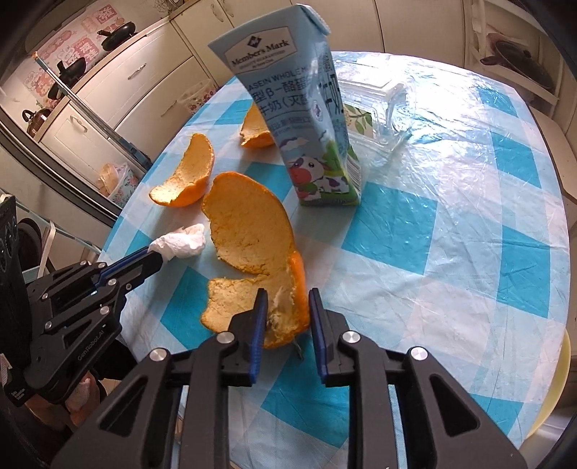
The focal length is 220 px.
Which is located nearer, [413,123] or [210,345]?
[210,345]

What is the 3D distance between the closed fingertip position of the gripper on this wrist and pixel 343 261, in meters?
0.041

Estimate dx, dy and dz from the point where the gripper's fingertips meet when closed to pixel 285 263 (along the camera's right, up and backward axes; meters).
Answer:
(-0.003, 0.023, -0.006)

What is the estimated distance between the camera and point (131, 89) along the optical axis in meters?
0.732

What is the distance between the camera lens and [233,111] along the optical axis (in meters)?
0.259

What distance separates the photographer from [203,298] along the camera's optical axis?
0.505 feet

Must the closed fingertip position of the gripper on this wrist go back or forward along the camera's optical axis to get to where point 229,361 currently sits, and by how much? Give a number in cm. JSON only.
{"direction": "back", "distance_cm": 6.1}

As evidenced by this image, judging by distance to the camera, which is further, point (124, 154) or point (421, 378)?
point (124, 154)

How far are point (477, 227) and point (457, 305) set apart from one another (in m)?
0.055

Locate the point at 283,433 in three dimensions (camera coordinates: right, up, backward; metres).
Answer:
(-0.003, -0.113, -0.095)

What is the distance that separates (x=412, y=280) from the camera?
113 mm

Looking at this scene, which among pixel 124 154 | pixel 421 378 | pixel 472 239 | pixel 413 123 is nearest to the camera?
pixel 421 378

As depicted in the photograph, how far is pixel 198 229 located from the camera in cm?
17.4

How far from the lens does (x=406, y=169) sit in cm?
14.4

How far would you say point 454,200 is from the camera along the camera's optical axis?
122 millimetres

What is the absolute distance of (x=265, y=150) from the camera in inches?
7.89

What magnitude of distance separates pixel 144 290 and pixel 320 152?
19.3 cm

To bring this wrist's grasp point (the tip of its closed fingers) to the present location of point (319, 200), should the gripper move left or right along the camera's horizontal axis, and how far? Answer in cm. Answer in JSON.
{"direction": "right", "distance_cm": 1.9}

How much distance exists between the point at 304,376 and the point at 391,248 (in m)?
0.092

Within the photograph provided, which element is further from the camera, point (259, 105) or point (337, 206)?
point (337, 206)

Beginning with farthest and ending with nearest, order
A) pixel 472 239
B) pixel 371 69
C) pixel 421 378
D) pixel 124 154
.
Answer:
pixel 124 154 > pixel 371 69 > pixel 472 239 > pixel 421 378

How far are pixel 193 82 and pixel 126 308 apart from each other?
1.440 m

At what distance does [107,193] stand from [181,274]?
3.110ft

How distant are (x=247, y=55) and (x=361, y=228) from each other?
0.118 m

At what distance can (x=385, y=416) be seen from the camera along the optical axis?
0.134ft

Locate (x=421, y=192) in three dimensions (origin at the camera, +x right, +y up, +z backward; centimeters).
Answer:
(9.3, 3.5, -13.3)

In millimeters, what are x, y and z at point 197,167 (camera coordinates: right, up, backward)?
(-96, 79, -212)
